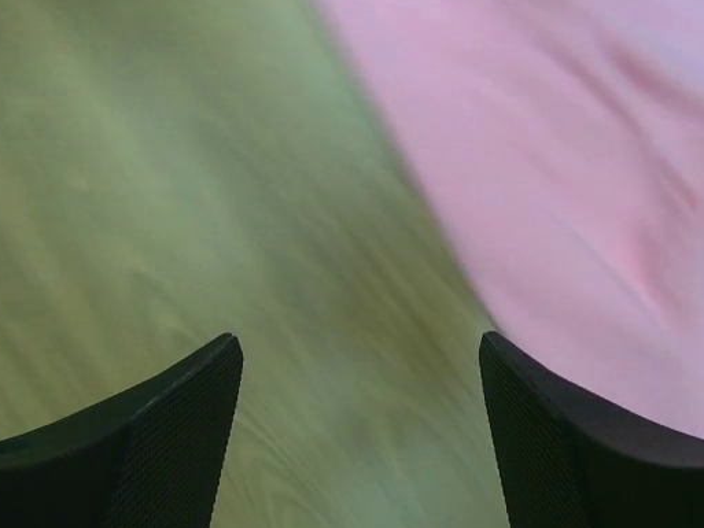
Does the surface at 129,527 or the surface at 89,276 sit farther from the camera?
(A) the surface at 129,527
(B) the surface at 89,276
B
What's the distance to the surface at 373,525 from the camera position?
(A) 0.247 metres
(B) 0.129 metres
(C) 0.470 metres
A
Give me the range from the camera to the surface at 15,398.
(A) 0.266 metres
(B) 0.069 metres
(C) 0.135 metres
A
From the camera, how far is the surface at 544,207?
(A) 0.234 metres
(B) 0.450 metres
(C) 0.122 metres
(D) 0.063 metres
A
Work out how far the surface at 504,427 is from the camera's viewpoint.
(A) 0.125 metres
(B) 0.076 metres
A
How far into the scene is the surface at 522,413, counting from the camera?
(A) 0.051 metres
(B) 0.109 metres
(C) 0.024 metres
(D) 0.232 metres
B
